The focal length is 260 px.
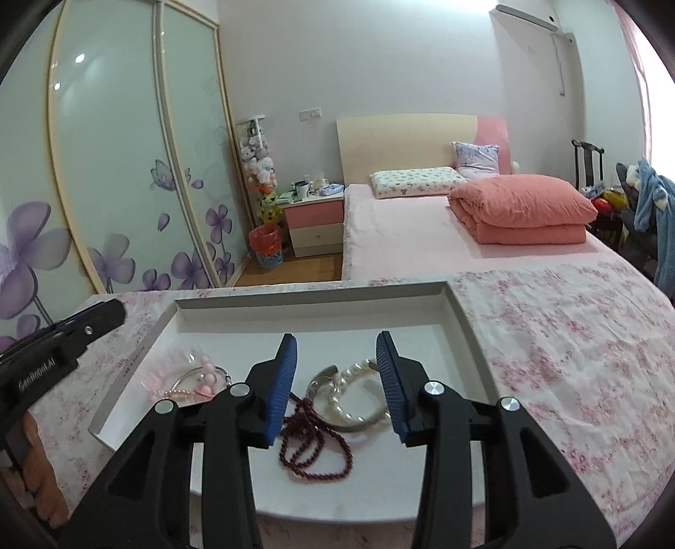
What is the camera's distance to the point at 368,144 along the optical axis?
1.847 meters

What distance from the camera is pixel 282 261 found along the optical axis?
81.24 inches

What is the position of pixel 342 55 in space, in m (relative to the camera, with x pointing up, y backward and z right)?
(1.735, -1.523, 0.042)

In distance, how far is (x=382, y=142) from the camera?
6.009ft

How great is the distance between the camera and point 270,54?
1.518 metres

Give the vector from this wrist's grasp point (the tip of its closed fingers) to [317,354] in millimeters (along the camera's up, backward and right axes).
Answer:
(-38, -105, -19)

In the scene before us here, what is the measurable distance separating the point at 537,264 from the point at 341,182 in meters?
1.648

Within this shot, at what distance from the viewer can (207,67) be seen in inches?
53.70

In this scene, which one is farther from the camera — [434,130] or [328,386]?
[434,130]

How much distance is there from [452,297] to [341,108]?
6.684 feet

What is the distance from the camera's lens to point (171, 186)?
47.45 inches

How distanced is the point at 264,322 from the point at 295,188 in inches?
73.49

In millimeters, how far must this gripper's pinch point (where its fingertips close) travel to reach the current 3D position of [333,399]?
78

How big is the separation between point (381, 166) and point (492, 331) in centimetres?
193.7

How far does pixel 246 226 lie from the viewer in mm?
2146

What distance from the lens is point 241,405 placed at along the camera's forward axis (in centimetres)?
6.7

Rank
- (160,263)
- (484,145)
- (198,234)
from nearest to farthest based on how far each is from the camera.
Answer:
1. (160,263)
2. (198,234)
3. (484,145)

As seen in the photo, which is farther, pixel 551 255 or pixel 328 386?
pixel 551 255

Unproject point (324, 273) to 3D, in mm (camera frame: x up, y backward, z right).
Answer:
(1, -1819, -86)

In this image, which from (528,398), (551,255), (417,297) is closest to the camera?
(528,398)

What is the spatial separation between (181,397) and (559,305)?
0.420m

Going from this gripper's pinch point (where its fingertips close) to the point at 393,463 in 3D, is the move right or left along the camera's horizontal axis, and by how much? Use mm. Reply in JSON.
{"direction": "right", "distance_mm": 36}

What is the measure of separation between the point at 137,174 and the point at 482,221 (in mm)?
1630

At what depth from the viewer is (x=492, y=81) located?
58.09 inches

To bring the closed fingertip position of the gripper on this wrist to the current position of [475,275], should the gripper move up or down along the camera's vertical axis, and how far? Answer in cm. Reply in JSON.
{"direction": "up", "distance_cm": 3.5}

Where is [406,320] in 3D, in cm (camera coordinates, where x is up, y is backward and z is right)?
(-4.6, -25.3, 6.9)

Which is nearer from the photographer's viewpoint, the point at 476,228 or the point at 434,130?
the point at 476,228
